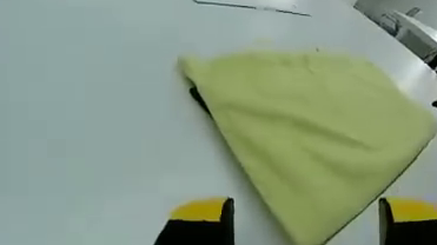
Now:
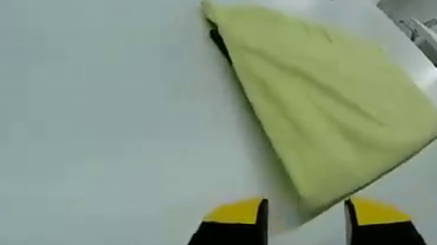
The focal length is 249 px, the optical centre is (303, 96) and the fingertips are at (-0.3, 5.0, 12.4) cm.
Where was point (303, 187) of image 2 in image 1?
[296, 234]
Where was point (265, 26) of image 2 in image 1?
[245, 72]
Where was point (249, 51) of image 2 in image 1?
[232, 108]
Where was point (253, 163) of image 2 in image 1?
[246, 218]
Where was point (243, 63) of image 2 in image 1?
[226, 119]
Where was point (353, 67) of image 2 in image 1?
[337, 92]
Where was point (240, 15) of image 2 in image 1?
[219, 66]
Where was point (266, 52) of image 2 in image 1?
[249, 103]
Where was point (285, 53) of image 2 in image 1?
[267, 98]
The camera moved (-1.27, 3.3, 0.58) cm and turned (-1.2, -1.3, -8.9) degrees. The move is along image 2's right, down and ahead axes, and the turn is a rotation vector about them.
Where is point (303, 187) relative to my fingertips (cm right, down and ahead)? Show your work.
Same point in image 1: (296, 234)
Lens distortion: too large to triangulate
Depth by eye ≈ 14.8 cm
Right of the camera ≈ 0.0 cm
Down from the camera ≈ 5.7 cm
Offset = (right, down, depth) − fingertips = (0.0, 5.7, 14.8) − (-0.3, 5.0, 12.4) = (0.3, 0.7, 2.4) cm
Between the fingers? no
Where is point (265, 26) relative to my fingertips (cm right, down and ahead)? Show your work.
Same point in image 1: (245, 72)
Lens distortion: too large to triangulate
Depth by eye ≈ 26.1 cm
Right of the camera ≈ -4.1 cm
Down from the camera ≈ -7.6 cm
Offset = (right, down, depth) − fingertips = (-4.1, -7.6, 26.1) − (-0.3, 5.0, 12.4) = (-3.8, -12.6, 13.7) cm
Between the fingers? no
